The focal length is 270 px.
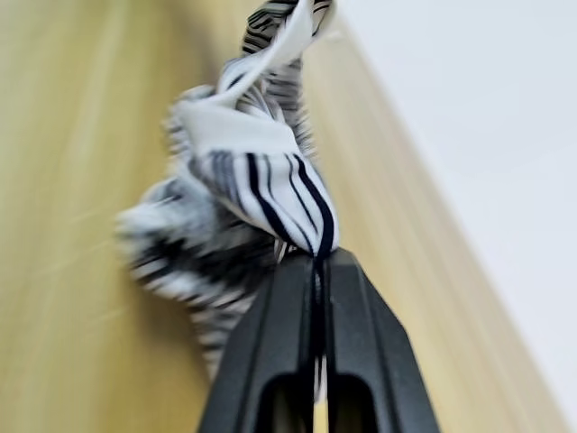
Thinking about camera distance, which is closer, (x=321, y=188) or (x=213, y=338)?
(x=321, y=188)

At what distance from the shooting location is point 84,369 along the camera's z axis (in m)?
0.106

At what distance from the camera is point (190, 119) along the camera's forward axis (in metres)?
0.100

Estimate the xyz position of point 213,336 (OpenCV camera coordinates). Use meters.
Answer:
(-0.039, 0.050, 0.131)

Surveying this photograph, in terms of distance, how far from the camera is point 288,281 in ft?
0.234

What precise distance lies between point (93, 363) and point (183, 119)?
0.333ft

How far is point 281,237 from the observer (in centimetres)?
8.9

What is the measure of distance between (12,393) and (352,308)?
0.119 meters

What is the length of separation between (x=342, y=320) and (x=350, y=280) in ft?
0.039

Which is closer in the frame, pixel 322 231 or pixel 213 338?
pixel 322 231

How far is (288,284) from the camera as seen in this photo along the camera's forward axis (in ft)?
0.232

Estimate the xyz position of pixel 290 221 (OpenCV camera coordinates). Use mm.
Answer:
(-1, -4, 90)

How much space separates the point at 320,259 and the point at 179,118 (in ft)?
0.240

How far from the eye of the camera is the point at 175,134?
0.198 meters

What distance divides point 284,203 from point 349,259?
29 millimetres

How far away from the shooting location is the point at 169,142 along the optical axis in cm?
19.5

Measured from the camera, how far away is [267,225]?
91mm

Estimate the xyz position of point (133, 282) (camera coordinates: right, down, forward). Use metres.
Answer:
(-0.075, 0.024, 0.128)

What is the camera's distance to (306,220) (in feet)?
0.298

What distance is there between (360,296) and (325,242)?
0.025 metres
